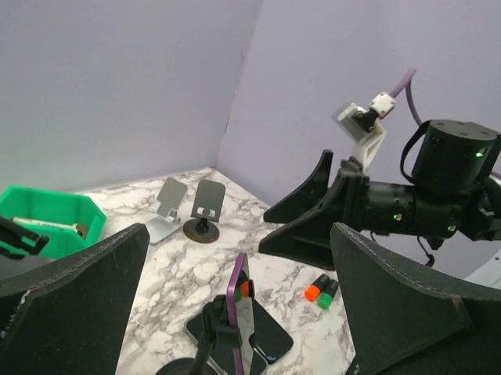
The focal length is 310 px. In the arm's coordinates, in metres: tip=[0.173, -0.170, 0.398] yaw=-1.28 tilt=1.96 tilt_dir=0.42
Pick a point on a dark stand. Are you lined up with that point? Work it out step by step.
Dark stand: at (218, 332)
Where the gripper would land if lowered straight down: below the picture
Gap right in the picture ≈ 0.028 m
Gap up in the picture ≈ 0.082 m
Picture right, in the arm's axes = (cos(yaw), sin(yaw)) = (cos(-1.28), sin(-1.28)) = (0.287, -0.958)
Picture up, in the arm's axes = (-sin(yaw), cos(yaw)) = (0.958, 0.287)
Move = gap right × picture right + gap up × picture up = 0.028 × (0.287, -0.958) + 0.082 × (0.958, 0.287) = (0.087, -0.003) m
Goal = tip + move = (0.173, -0.170) + (0.087, -0.003) = (0.260, -0.173) m
Distance to move = √(0.087² + (-0.003)²) = 0.087 m
Lined up (within 0.02 m)? 0.087 ≥ 0.02, so no
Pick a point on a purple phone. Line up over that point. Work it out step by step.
Purple phone: at (239, 292)
Where the gripper would land if lowered straight down: below the picture
Gap right in the picture ≈ 0.037 m
Gap up in the picture ≈ 0.104 m
Picture right, in the arm's axes = (cos(yaw), sin(yaw)) = (cos(-1.28), sin(-1.28)) = (0.287, -0.958)
Picture up, in the arm's axes = (-sin(yaw), cos(yaw)) = (0.958, 0.287)
Move = gap right × picture right + gap up × picture up = 0.037 × (0.287, -0.958) + 0.104 × (0.958, 0.287) = (0.110, -0.006) m
Goal = tip + move = (0.173, -0.170) + (0.110, -0.006) = (0.283, -0.176) m
Distance to move = √(0.110² + (-0.006)²) = 0.110 m
Lined up to begin with (within 0.02 m)? 0.110 ≥ 0.02, so no
